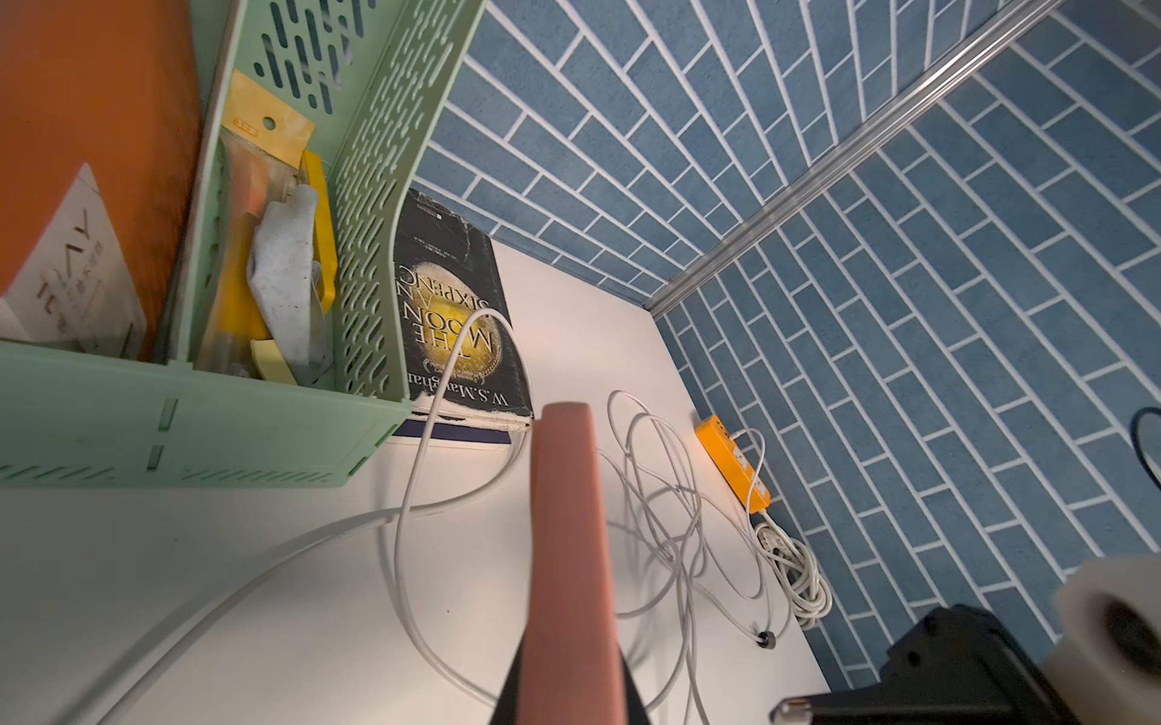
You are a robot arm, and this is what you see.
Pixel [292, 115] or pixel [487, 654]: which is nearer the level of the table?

Pixel [487, 654].

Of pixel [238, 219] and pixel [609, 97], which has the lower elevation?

Pixel [238, 219].

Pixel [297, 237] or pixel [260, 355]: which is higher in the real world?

Pixel [297, 237].

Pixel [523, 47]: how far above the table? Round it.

About 0.17 metres.

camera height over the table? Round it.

About 0.25 metres.

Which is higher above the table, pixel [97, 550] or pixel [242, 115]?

Pixel [242, 115].

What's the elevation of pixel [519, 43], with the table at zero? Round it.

About 0.17 metres.

